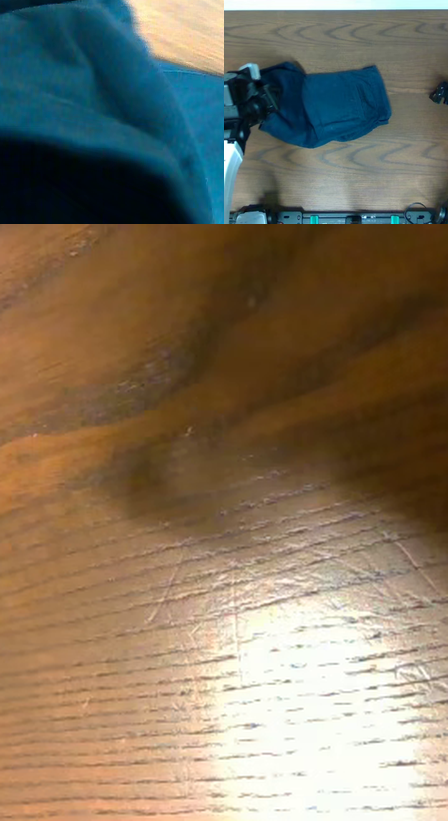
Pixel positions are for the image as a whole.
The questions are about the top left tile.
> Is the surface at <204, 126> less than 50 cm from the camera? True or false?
True.
